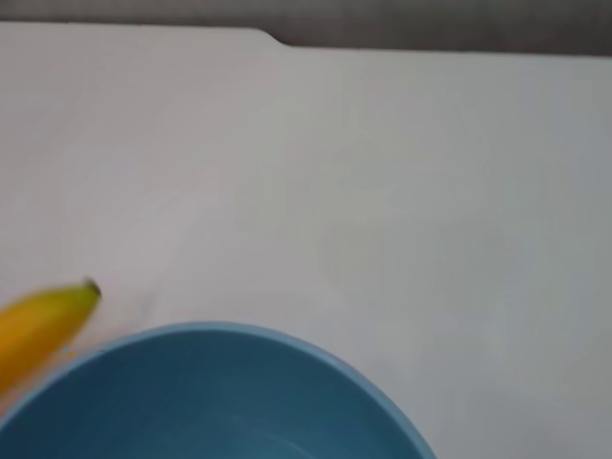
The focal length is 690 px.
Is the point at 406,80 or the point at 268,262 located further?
the point at 406,80

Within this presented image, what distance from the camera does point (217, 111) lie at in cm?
56.7

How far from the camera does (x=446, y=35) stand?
56.7 centimetres

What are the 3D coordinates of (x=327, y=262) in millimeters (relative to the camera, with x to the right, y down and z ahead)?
(13, 20, 421)

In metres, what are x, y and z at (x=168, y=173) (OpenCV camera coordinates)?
(-0.106, -0.043, 0.526)

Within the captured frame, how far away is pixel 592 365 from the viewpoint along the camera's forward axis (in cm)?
33.2

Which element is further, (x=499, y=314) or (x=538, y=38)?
(x=538, y=38)

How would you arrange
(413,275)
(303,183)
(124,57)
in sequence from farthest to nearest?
(124,57) > (303,183) > (413,275)

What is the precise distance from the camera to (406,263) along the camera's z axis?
1.324ft

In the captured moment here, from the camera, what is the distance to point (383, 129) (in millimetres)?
492

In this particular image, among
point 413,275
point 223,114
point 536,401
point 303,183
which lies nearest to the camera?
point 536,401

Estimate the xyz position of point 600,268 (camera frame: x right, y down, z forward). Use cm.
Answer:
(15.4, 2.0, 36.8)

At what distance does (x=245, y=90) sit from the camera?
0.576 m

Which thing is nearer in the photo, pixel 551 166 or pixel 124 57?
pixel 551 166

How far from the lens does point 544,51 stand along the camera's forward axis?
1.774 ft

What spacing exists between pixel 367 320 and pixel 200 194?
0.584 ft

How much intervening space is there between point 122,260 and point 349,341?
182mm

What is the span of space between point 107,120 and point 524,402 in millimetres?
428

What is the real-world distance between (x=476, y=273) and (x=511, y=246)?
2.6cm

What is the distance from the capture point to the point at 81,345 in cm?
43.1

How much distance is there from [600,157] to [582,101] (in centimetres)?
5.4

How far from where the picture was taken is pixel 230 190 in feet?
1.614

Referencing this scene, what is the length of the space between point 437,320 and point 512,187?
0.105m
